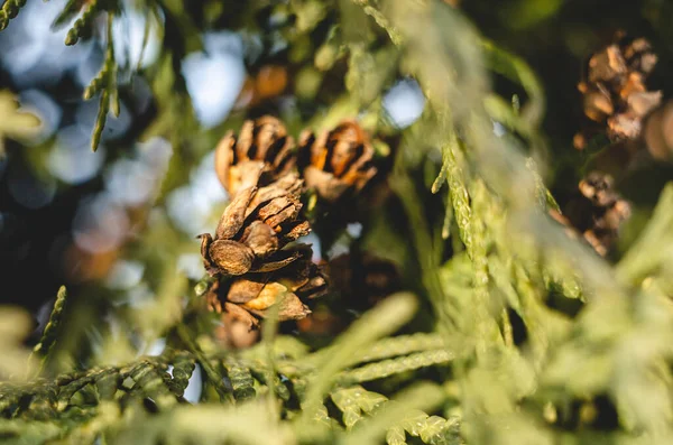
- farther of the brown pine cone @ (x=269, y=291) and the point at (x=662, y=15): point at (x=662, y=15)
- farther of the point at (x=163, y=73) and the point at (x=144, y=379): point at (x=163, y=73)
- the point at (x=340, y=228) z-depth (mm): 126
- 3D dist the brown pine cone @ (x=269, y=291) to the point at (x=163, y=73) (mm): 44
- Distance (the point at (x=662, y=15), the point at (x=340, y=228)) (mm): 53
